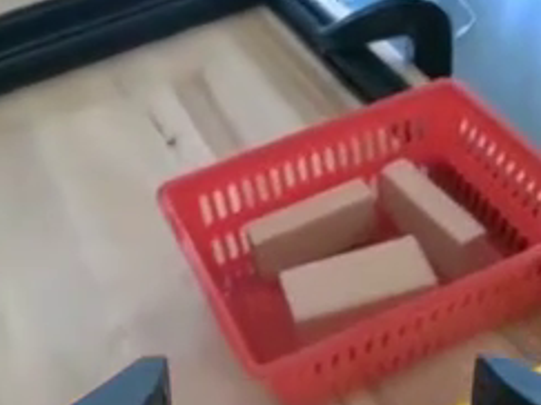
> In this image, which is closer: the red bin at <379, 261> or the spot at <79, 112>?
the red bin at <379, 261>
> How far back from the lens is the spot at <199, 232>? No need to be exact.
around 0.33 metres
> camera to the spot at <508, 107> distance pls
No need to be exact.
around 1.71 metres
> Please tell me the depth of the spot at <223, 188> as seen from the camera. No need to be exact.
around 0.33 metres
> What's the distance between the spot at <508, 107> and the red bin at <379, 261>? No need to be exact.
around 1.52 metres
